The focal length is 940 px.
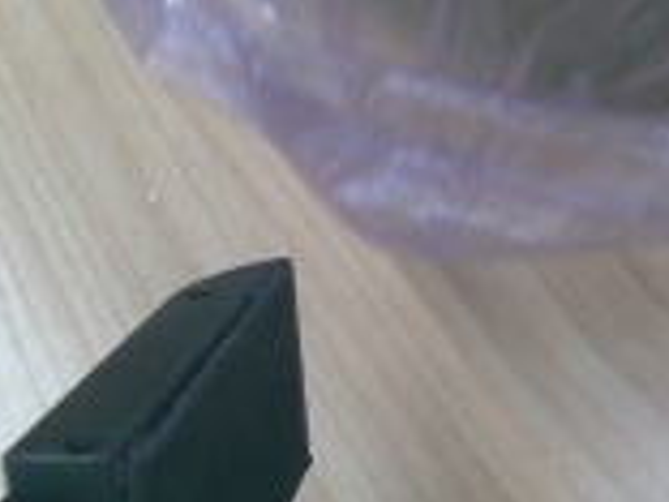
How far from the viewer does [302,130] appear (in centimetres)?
19.2

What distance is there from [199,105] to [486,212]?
0.200ft

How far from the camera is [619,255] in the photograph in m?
0.176

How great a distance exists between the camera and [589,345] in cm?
17.0

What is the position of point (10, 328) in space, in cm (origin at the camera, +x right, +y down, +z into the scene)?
(-5.5, 1.3, 18.1)

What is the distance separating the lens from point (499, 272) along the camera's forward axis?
0.177 m

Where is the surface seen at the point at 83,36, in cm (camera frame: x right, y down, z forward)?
(-4.9, -4.3, 20.4)

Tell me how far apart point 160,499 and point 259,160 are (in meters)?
0.126

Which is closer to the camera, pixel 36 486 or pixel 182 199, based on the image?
pixel 36 486

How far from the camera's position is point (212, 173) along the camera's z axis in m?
0.190

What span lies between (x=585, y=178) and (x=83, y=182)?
96 millimetres

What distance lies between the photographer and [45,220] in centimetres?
18.9

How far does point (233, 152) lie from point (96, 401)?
4.78 inches

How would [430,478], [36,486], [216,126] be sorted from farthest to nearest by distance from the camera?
[216,126] → [430,478] → [36,486]

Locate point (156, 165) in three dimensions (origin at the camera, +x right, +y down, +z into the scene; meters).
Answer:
(-0.033, -0.017, 0.191)

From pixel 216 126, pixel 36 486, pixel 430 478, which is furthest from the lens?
pixel 216 126

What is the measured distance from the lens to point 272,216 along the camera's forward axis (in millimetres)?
185

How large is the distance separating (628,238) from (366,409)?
0.198 feet

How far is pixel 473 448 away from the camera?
0.165 meters

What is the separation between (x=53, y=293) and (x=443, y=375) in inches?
2.80

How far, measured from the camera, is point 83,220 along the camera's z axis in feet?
0.617

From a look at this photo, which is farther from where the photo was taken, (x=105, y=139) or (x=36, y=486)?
(x=105, y=139)
